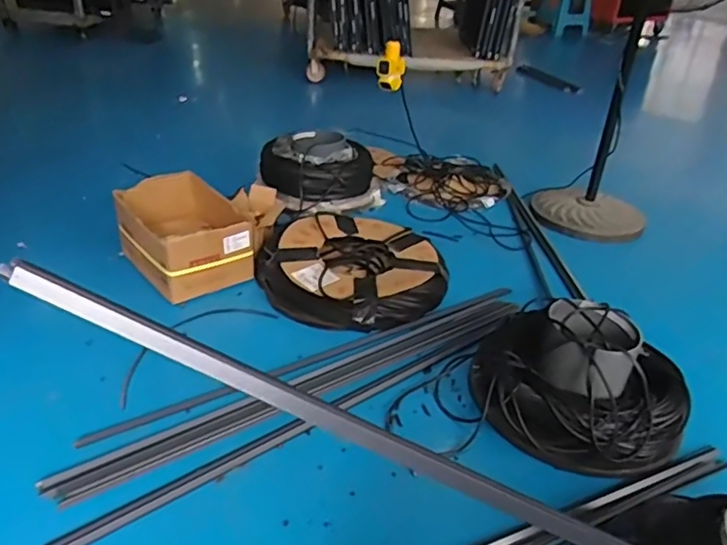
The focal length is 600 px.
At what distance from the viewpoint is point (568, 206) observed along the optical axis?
2.07 meters

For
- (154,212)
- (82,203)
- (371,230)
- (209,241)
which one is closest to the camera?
(209,241)

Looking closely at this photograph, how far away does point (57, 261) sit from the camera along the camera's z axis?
1690 mm

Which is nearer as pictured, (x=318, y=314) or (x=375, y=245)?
(x=318, y=314)

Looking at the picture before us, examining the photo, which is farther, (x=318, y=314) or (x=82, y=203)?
(x=82, y=203)

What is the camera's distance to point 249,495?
3.686 ft

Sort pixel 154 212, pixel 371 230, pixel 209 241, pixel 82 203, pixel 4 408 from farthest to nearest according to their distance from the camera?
pixel 82 203 → pixel 371 230 → pixel 154 212 → pixel 209 241 → pixel 4 408

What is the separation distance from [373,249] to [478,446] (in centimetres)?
74.6

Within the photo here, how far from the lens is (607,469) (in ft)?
3.99

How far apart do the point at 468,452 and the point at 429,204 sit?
1.14m

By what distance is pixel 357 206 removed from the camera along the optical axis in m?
2.11

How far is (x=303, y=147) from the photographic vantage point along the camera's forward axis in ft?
6.75

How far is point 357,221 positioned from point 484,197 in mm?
559

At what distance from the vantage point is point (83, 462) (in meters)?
1.13

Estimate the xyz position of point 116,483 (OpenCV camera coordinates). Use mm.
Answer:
(-461, 393, 1116)

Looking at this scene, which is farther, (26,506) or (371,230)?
(371,230)

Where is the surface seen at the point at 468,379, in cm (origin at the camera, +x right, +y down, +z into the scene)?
(24.2, 24.7, 139.9)

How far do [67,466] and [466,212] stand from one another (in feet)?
4.87

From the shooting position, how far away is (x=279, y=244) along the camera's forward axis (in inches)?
68.63

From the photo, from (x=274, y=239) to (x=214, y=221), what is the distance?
19.3cm

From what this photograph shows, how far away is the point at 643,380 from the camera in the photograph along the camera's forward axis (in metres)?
1.25

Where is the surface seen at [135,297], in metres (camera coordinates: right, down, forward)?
(-0.602, 0.066, 1.584)

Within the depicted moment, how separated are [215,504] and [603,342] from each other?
81.6 cm
